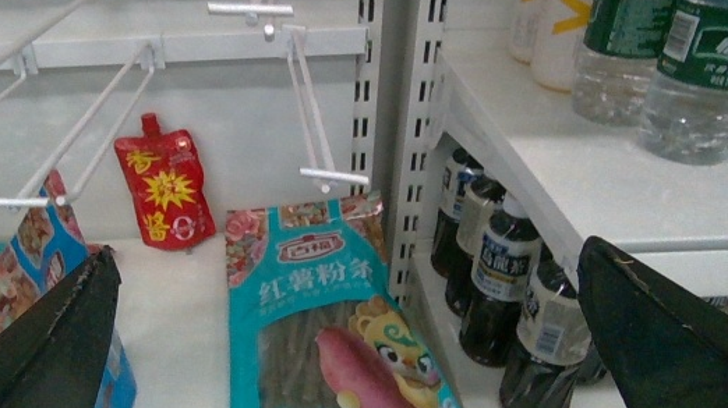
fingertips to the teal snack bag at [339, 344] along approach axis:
27 centimetres
